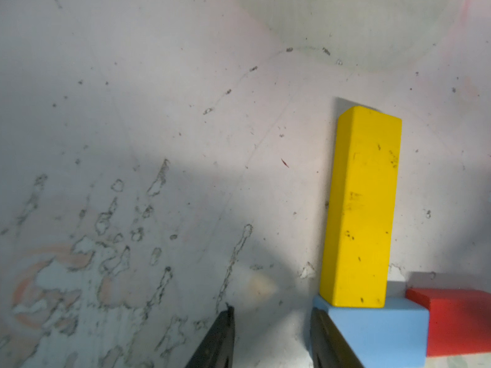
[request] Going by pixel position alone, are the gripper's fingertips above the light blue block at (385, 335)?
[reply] yes
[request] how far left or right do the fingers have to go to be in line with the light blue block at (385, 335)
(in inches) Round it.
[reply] right by 2 in
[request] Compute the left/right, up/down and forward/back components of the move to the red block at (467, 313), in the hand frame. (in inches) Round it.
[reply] right by 4 in, then down by 1 in, then forward by 0 in
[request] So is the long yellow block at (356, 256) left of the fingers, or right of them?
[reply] right
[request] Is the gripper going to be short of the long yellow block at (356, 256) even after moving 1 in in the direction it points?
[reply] no
